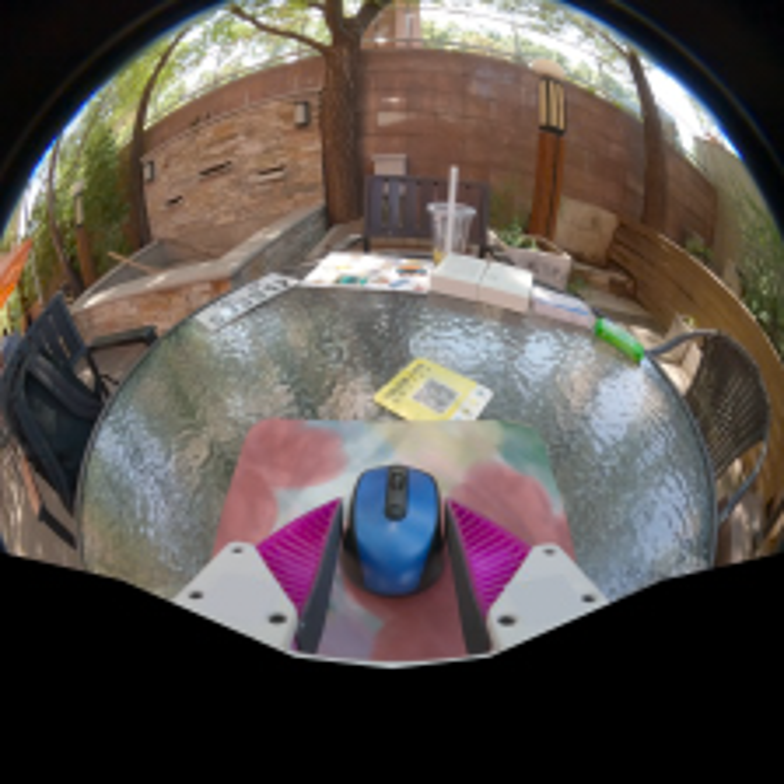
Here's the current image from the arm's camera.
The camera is 20 cm above the table.
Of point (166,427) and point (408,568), point (408,568) is higher.
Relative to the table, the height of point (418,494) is 4 cm.
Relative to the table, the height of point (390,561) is 4 cm.
